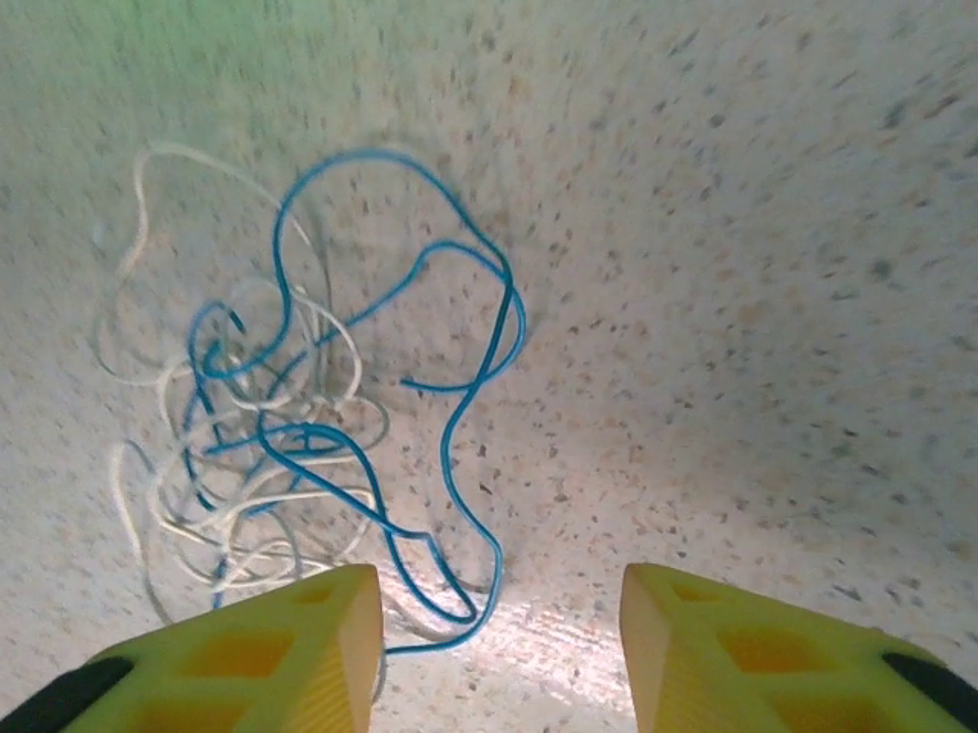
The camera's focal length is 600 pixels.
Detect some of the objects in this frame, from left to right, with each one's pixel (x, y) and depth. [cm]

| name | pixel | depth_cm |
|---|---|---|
| white string | [196, 500] | 20.3 |
| blue string | [283, 445] | 18.6 |

